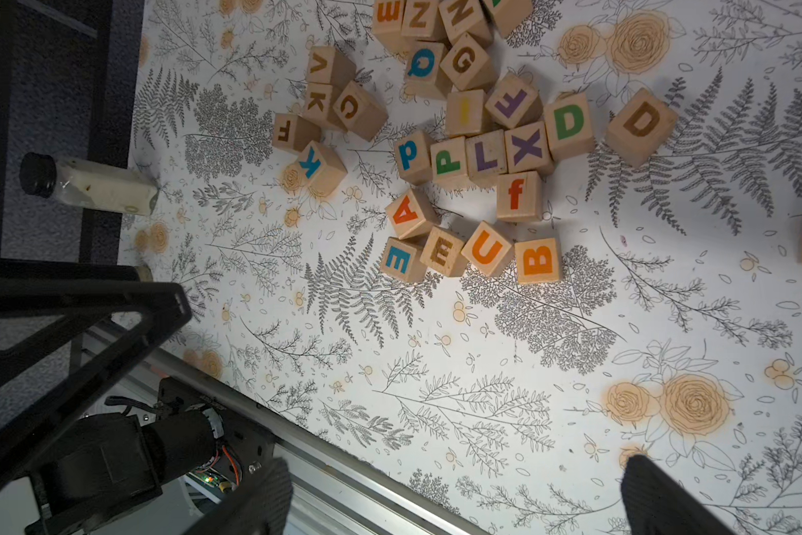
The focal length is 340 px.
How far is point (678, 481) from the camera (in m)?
0.237
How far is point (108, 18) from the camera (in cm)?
48.6
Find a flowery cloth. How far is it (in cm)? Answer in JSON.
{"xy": [699, 353], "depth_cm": 23.1}
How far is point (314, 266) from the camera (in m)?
0.352
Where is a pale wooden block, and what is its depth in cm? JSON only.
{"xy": [537, 254], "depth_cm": 24.1}
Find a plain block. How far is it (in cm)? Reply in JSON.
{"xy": [516, 188], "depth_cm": 24.6}
